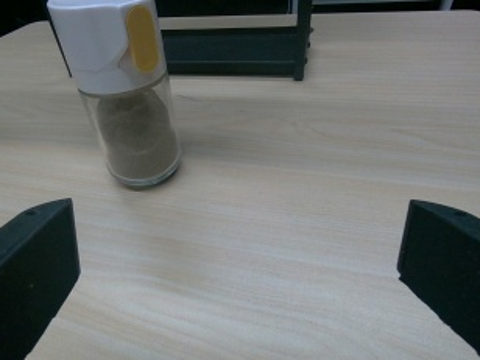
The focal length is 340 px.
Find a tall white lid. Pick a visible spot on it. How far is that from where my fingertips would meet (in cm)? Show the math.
Where the fingertips would meet: at (233, 213), depth ≈ 11.2 cm
Tall white lid: at (106, 28), depth ≈ 17.2 cm
Forward = object depth - fingertip depth = 17.2 - 11.2 = 6.0 cm
Right of the fingertips ≈ -6.0 cm
Down from the fingertips ≈ -9.0 cm
Straight-line distance = sqrt(forward^2 + right^2 + down^2) = sqrt(6.0^2 + (-6.0)^2 + (-9.0)^2) = 12.4 cm
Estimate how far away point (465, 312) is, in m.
0.08
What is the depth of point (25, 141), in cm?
31.6
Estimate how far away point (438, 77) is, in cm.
33.9
